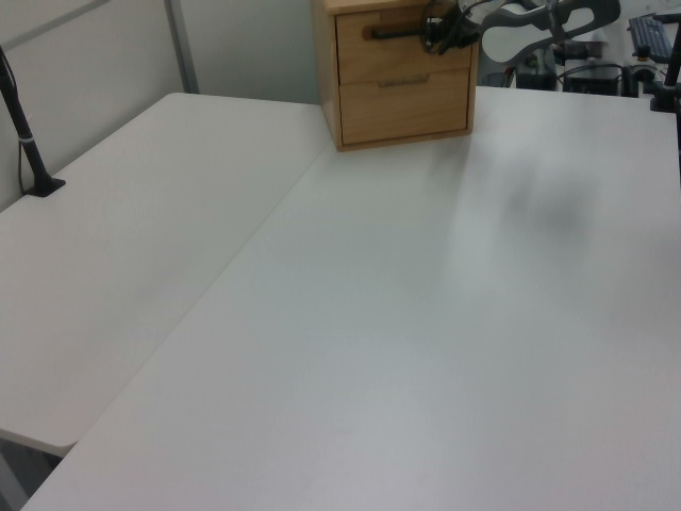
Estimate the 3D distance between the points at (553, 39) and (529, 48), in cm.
4.8
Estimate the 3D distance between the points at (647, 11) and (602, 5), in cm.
6.9
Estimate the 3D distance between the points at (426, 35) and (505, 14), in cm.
26.9
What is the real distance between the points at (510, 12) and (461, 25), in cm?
17.8
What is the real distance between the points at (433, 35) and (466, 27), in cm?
11.4
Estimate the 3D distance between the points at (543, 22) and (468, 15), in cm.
21.9
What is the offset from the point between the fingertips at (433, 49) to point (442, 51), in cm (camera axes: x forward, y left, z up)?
-0.7, -1.8, -0.7
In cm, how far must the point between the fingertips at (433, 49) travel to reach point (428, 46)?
3.0
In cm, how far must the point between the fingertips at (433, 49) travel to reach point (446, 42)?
3.5
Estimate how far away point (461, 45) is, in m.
1.407
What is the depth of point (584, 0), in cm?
100.9
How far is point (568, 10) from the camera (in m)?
1.032
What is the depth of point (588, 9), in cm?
101.2
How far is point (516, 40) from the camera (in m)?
1.116
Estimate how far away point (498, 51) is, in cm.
114.6
